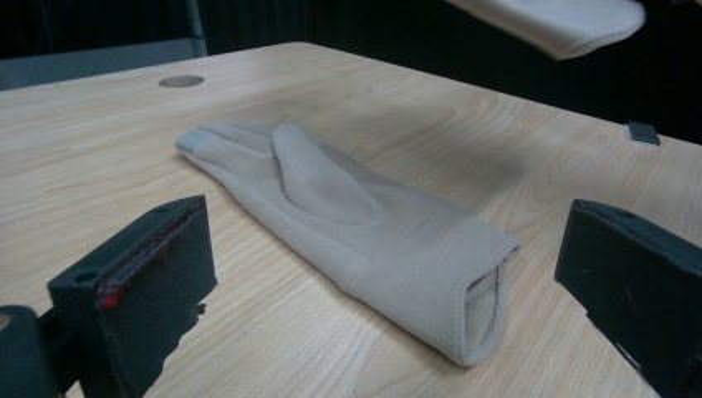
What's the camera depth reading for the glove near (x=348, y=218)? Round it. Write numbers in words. twenty-one centimetres
